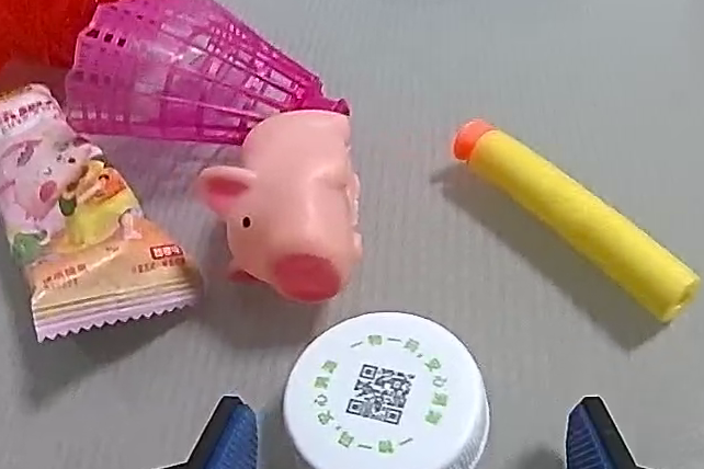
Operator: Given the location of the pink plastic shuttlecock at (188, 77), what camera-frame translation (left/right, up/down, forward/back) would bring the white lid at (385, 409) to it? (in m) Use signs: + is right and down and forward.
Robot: -0.052, -0.074, +0.039
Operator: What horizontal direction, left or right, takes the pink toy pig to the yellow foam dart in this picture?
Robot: right
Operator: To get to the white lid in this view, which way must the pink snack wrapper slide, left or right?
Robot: right
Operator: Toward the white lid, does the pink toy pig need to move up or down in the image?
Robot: down
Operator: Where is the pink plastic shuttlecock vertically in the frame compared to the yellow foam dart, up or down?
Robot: up
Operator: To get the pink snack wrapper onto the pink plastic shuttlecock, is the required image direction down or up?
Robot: up
